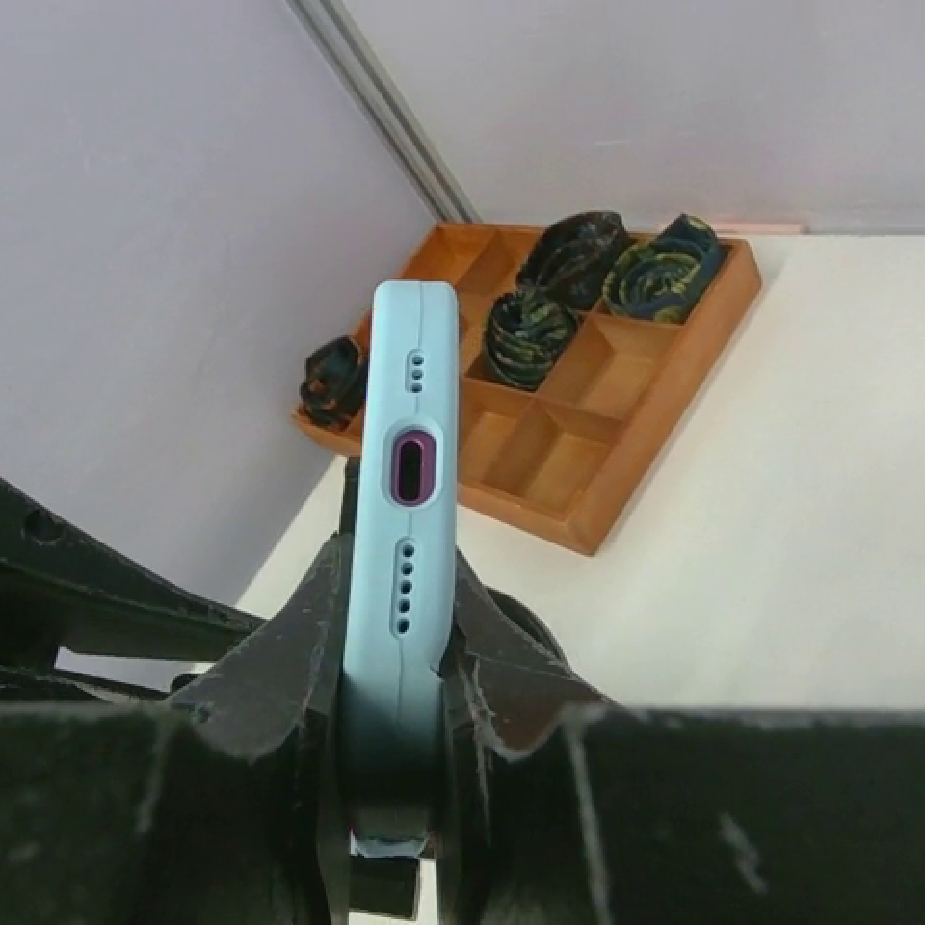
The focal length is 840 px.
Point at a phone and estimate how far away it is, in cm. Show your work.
Position in the image: (407, 482)
Edges: (380, 855), (424, 282)
Apparent size = √((424 − 380)² + (855 − 282)²) = 575 px
Real size ≈ 7.4 cm
Depth = focal length × real size ÷ apparent size = 840 × 7.4 ÷ 575 = 10.8 cm
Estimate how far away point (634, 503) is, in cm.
59.3
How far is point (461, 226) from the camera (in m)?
0.829
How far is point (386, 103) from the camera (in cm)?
80.8
